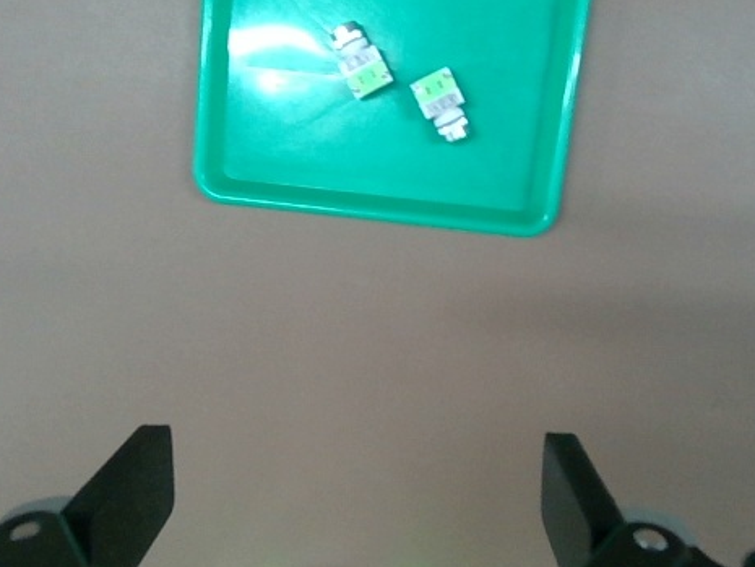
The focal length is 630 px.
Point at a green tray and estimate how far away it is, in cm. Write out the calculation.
Pixel: (492, 12)
Edge pixels: (202, 56), (573, 95)
Size in pixels = √((573 - 202)² + (95 - 56)²) = 373 px
Physical size ≈ 33.5 cm
Distance = focal length × physical size / size in pixels = 630 × 33.5 / 373 = 56.6 cm
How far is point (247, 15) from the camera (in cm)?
57.8
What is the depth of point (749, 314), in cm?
61.6
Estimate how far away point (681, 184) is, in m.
0.595
